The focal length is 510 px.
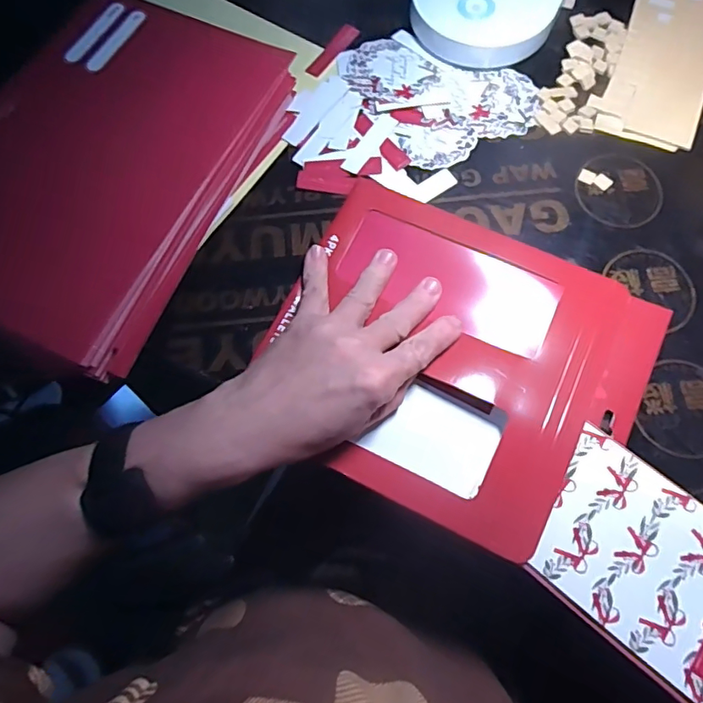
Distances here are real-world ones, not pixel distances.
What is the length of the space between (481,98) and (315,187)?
0.153 meters

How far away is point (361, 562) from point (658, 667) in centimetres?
23.7

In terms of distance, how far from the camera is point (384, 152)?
39.1 cm

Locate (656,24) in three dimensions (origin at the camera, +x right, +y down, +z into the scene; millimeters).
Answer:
(252, -270, 411)

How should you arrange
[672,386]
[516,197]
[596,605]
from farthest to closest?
1. [516,197]
2. [672,386]
3. [596,605]

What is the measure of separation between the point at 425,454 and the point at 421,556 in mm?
188

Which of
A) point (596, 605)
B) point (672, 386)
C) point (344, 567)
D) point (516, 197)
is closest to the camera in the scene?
point (596, 605)

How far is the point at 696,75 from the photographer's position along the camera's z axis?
0.393 metres

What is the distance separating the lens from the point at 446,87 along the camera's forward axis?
40.5 centimetres

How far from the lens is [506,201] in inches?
14.79

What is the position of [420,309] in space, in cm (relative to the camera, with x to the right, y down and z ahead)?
(4.6, -2.8, 33.7)

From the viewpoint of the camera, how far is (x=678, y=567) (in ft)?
0.905

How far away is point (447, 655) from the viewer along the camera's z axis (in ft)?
1.098

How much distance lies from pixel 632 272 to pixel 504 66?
20.0 cm

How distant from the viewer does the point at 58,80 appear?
1.233ft

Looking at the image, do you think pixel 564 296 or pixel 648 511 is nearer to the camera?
pixel 648 511

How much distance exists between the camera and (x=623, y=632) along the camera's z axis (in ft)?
0.881

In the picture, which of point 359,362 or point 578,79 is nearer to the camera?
point 359,362

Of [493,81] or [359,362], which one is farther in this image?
[493,81]

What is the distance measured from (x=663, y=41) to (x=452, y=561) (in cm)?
48.3

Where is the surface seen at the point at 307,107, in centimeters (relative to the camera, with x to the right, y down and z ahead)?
(-3.6, -19.7, 40.8)

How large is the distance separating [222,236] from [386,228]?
0.122 metres

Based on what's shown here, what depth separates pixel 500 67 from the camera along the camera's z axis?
1.343 ft
